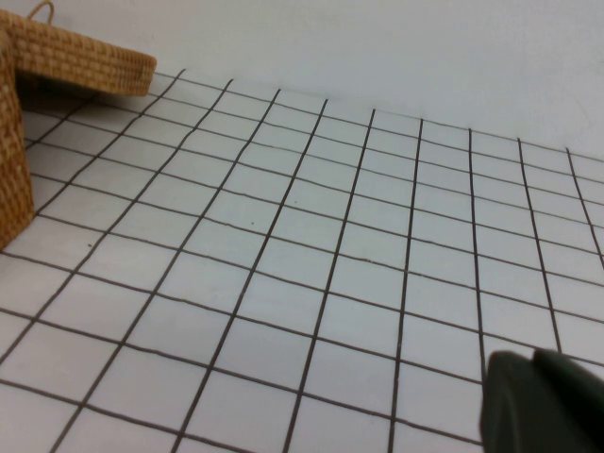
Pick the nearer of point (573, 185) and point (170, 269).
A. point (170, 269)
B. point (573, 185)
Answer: A
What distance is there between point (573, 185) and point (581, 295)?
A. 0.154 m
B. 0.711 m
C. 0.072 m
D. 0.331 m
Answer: A
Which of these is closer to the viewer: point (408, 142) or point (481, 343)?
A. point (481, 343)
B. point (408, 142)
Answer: A
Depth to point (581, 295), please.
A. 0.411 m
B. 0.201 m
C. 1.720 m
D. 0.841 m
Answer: A
